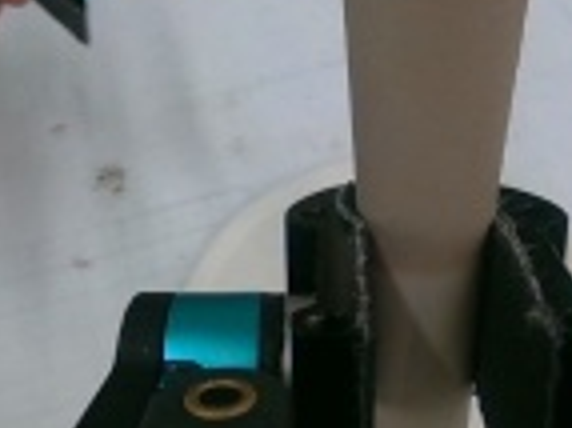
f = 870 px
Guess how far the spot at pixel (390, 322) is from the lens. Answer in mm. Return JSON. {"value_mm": 99}
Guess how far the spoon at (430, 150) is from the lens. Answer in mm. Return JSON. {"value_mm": 86}
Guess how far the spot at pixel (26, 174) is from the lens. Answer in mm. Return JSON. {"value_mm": 501}
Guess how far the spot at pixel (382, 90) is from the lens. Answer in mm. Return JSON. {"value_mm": 84}
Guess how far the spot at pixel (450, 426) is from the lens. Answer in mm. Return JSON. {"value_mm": 113}
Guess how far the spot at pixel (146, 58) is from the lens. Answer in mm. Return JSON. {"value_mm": 544}
